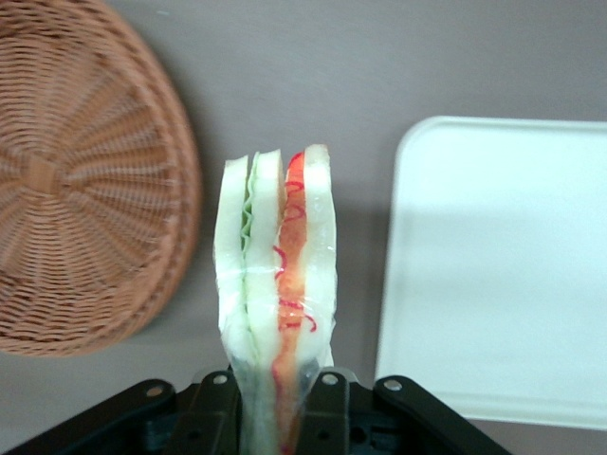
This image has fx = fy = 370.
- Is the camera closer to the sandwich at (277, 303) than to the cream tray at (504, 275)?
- Yes.
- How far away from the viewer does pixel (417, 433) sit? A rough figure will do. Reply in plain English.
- Approximately 93 mm.
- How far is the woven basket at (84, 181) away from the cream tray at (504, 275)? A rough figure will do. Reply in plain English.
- The distance is about 364 mm.
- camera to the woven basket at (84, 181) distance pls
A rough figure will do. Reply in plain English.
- Roughly 305 mm.
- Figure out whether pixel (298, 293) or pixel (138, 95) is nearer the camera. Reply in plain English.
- It's pixel (298, 293).
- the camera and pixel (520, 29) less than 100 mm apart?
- No.
